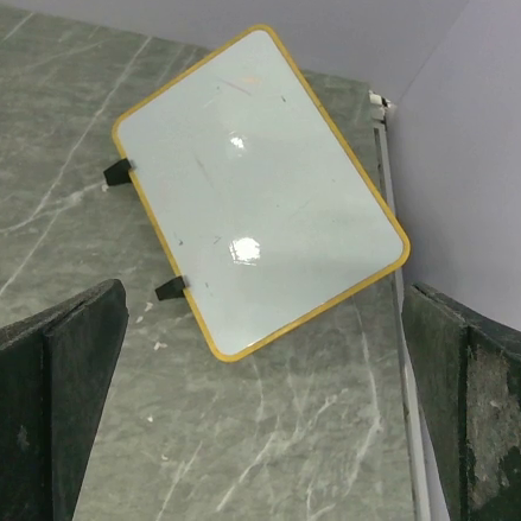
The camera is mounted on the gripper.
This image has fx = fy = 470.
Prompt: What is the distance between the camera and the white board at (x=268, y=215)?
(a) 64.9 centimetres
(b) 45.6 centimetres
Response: (b) 45.6 centimetres

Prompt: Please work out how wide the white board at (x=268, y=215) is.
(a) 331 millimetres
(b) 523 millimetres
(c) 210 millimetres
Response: (c) 210 millimetres

